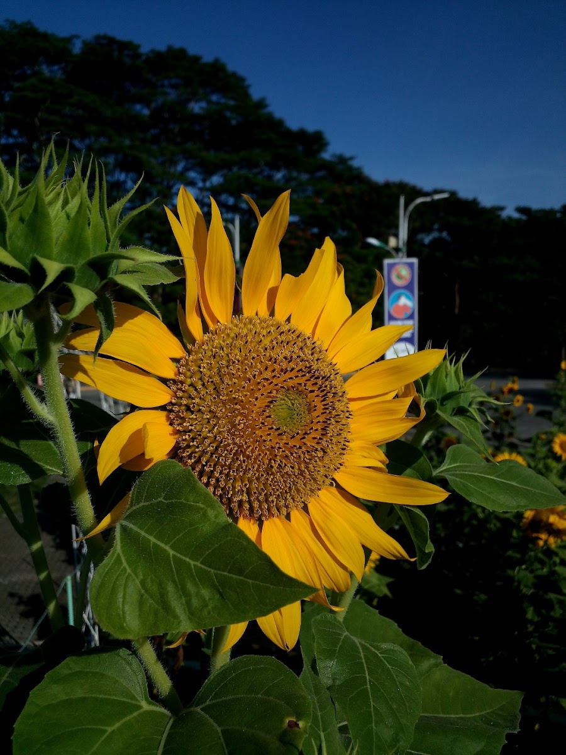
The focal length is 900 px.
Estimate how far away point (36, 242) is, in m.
0.416
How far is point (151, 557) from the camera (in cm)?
42.9
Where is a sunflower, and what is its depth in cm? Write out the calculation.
Position in the image: (265, 402)
Edge pixels: (166, 210), (363, 569)
Span in the image = sqrt((363 - 166)^2 + (569 - 210)^2) = 409 px
True span: about 24.8 cm
Depth = focal length * true span / span in the image = 900 * 24.8 / 409 = 54.6 cm
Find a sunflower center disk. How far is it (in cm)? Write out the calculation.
Position in the image: (260, 416)
Edge pixels: (237, 318), (282, 514)
Span in the image = sqrt((282 - 237)^2 + (514 - 318)^2) = 201 px
True span: about 12.2 cm
Depth = focal length * true span / span in the image = 900 * 12.2 / 201 = 54.6 cm
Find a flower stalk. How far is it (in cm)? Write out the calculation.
Position in the image: (63, 421)
Edge pixels: (46, 299), (94, 550)
Span in the image = sqrt((94 - 46)^2 + (550 - 299)^2) = 256 px
True span: about 12.9 cm
Depth = focal length * true span / span in the image = 900 * 12.9 / 256 = 45.4 cm
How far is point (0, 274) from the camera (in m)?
0.414
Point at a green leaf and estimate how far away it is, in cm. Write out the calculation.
Position in the image: (182, 563)
Edge pixels: (112, 548), (310, 590)
Span in the image = sqrt((310 - 112)^2 + (590 - 548)^2) = 202 px
True span: about 9.5 cm
Depth = focal length * true span / span in the image = 900 * 9.5 / 202 = 42.3 cm
